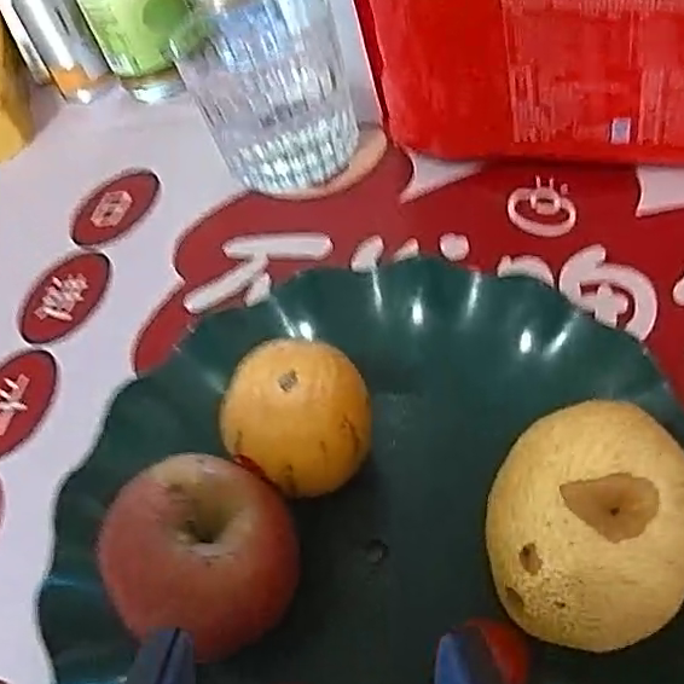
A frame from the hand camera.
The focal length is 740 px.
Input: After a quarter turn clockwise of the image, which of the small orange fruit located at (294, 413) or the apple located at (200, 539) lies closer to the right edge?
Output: The small orange fruit.
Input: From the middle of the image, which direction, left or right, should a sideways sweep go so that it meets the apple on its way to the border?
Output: Left.
